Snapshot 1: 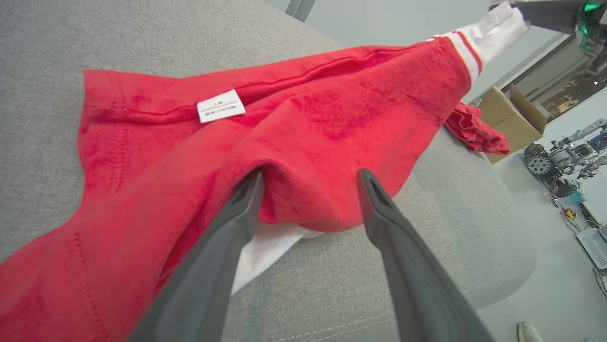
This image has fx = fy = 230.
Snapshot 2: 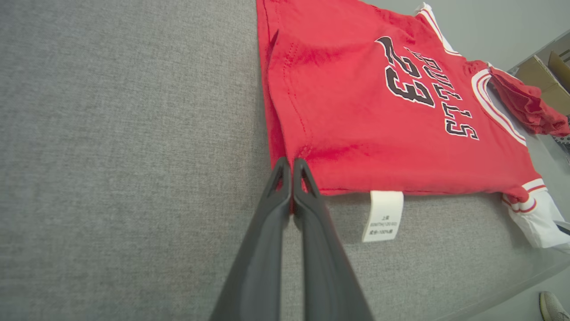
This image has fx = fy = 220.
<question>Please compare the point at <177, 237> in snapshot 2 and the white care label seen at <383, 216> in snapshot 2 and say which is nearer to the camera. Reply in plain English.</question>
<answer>Of the point at <177, 237> in snapshot 2 and the white care label seen at <383, 216> in snapshot 2, nearest the camera position is the point at <177, 237> in snapshot 2.</answer>
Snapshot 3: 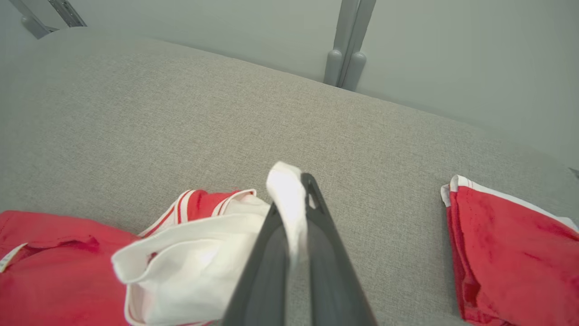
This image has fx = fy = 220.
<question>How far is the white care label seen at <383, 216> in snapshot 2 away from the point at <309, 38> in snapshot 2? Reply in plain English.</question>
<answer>The real-world distance between the white care label seen at <383, 216> in snapshot 2 and the point at <309, 38> in snapshot 2 is approximately 6.6 inches.</answer>
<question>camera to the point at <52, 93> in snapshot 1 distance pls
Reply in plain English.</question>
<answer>In camera coordinates, the point at <52, 93> in snapshot 1 has a depth of 5.3 inches.</answer>
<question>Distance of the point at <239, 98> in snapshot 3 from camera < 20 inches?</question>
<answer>Yep.</answer>
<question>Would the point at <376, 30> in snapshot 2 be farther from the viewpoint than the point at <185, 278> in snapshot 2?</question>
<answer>Yep.</answer>
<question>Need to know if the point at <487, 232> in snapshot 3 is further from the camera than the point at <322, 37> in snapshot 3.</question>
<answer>Nope.</answer>
